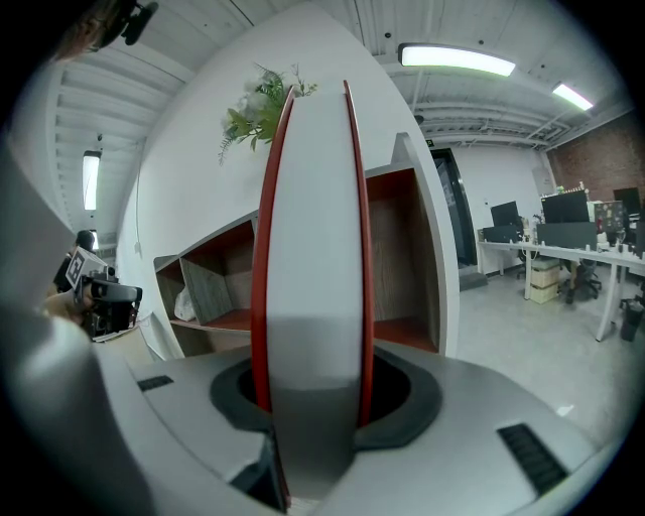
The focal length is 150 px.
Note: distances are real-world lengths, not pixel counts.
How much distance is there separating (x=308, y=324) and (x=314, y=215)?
0.045 m

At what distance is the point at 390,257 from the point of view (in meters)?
0.307

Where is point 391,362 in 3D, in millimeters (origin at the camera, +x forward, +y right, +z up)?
(61, 32, -48)

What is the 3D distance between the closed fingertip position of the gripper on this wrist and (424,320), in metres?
0.253

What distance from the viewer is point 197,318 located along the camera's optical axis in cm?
34.5

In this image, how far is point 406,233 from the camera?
0.290 meters

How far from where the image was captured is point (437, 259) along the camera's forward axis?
16.7 centimetres

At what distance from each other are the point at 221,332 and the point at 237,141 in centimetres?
45.1

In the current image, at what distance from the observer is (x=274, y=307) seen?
5.7 cm

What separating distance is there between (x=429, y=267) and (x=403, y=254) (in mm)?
106

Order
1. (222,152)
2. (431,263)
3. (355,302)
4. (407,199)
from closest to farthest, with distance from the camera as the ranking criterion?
1. (355,302)
2. (431,263)
3. (407,199)
4. (222,152)

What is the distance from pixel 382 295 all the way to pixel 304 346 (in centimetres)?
30.0

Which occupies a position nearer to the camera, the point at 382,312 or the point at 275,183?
the point at 275,183

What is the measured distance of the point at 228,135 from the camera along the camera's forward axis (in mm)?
236

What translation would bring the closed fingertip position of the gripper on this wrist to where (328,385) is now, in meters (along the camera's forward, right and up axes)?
(-0.051, 0.008, -0.001)

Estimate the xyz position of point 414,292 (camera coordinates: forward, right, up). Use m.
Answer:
(0.300, 0.195, -0.070)

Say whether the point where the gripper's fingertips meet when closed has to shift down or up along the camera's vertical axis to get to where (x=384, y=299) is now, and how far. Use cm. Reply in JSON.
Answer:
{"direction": "down", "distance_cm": 3.4}

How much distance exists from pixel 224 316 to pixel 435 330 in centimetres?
53.0

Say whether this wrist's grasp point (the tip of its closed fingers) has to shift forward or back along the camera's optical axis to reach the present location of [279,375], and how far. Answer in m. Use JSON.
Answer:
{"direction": "back", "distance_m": 0.052}

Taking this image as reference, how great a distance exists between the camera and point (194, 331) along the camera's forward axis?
1.731 feet

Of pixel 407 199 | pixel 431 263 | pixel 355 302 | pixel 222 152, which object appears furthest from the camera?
pixel 222 152

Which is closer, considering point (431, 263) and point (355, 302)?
point (355, 302)

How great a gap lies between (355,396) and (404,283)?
0.971ft

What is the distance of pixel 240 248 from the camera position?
0.424 metres

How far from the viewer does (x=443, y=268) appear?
16.7 centimetres

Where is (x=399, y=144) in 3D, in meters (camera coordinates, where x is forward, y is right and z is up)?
(0.175, 0.107, 0.167)

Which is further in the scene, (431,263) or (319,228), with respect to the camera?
(431,263)
